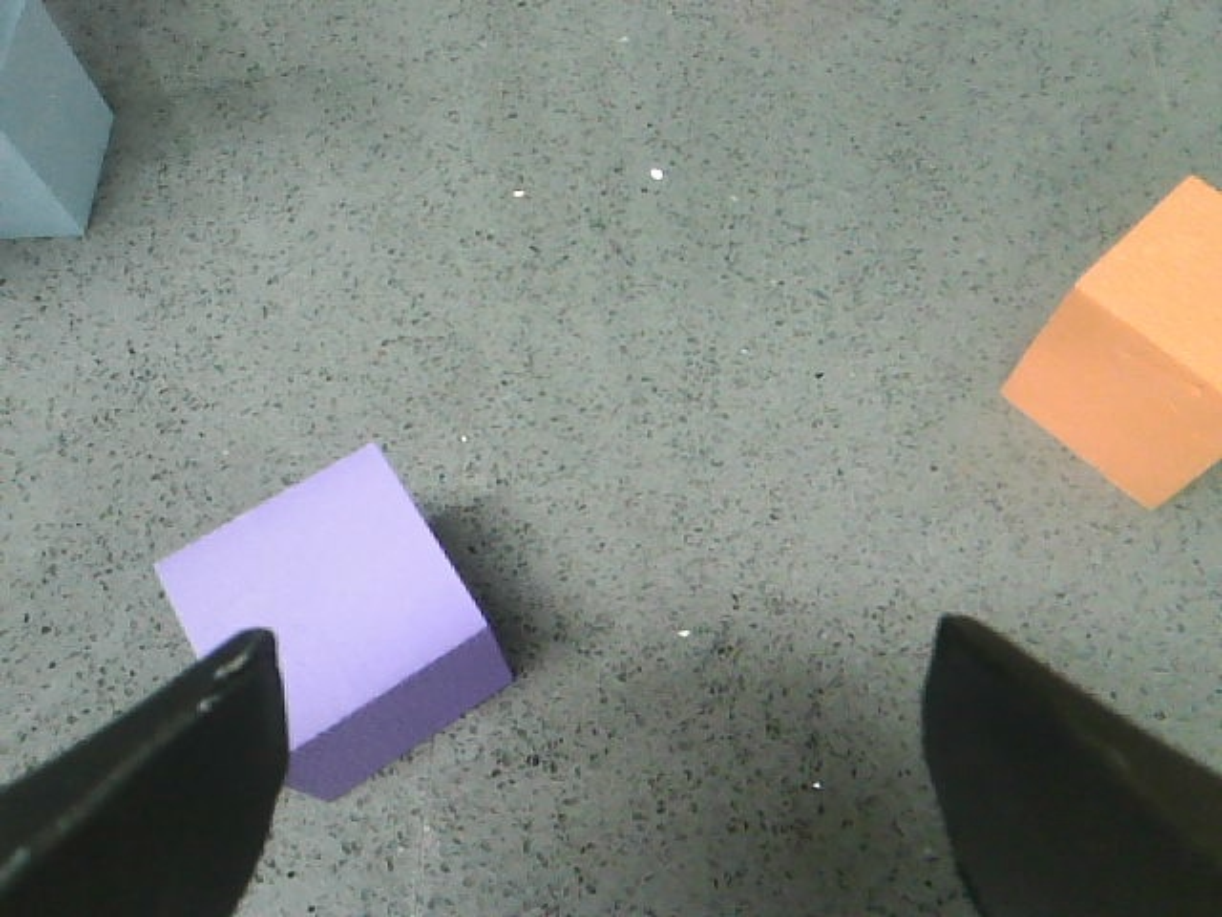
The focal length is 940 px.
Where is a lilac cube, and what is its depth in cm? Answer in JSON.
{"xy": [337, 564], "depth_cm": 23.2}
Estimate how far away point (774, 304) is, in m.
0.335
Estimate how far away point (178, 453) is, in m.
0.312
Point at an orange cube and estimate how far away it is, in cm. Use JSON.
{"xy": [1117, 377], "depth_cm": 27.3}
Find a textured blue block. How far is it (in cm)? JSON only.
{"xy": [52, 113], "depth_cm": 33.4}
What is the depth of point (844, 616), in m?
0.285
